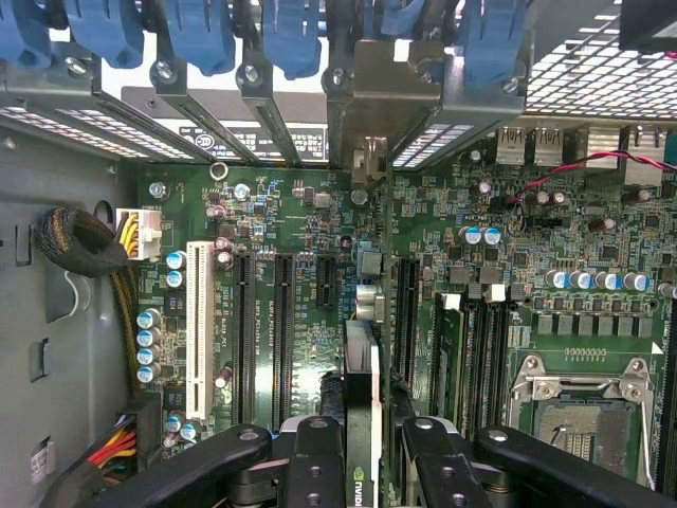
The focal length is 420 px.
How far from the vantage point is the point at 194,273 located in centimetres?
19.8

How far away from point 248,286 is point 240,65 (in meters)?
0.129

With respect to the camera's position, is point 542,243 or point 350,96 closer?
point 350,96

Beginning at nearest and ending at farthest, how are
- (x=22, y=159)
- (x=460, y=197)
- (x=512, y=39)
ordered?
(x=512, y=39) → (x=22, y=159) → (x=460, y=197)

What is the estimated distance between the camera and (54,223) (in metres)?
0.146

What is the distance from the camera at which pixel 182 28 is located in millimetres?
83

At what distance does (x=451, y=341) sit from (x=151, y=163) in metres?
0.169

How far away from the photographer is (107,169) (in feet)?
0.624

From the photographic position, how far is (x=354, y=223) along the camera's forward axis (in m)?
0.208

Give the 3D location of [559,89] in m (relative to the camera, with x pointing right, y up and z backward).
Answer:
(0.076, 0.058, -0.142)

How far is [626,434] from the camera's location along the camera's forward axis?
0.712ft

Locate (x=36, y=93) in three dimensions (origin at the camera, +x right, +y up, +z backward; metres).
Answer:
(-0.072, 0.039, -0.098)

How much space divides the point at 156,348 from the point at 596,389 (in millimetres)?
227

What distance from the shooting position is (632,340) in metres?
0.214

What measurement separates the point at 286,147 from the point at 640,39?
4.53 inches

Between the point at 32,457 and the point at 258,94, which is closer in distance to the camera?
the point at 258,94

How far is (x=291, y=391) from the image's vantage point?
21.3 cm

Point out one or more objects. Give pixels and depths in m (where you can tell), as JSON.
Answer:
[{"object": "thin green gpu card", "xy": [364, 370]}, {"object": "motherboard", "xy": [296, 233], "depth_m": 0.208}]
